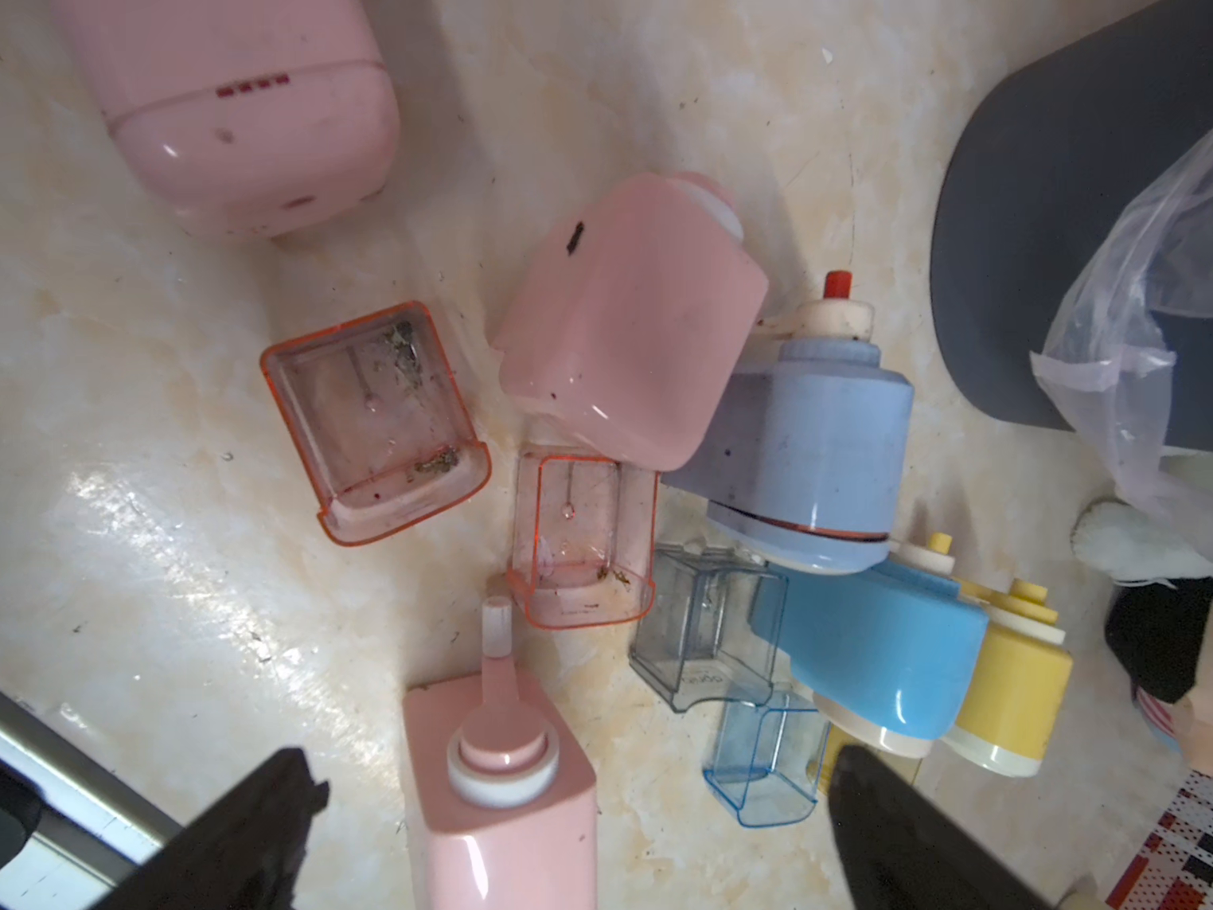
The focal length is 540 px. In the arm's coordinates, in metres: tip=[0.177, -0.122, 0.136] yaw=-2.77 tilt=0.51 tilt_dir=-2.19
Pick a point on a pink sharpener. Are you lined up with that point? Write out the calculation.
Pink sharpener: at (505, 826)
Spot straight below the gripper: (426, 547)
Error right in the image ≈ 0.005 m
Error up in the image ≈ -0.054 m
Image right, in the arm's axes = (cos(yaw), sin(yaw)) = (cos(-2.77), sin(-2.77)) = (-0.932, -0.363)
Image up, in the arm's axes = (-sin(yaw), cos(yaw)) = (0.363, -0.932)
Move = error right * image right + error up * image up = 0.005 * (-0.932, -0.363) + (-0.054) * (0.363, -0.932) = (-0.024, 0.049) m
Target = tip + move = (0.177, -0.122) + (-0.024, 0.049) = (0.153, -0.073) m
Length of the move = sqrt((-0.024)^2 + 0.049^2) = 0.055 m
Lined up (within 0.02 m)? 0.055 >= 0.02, so no
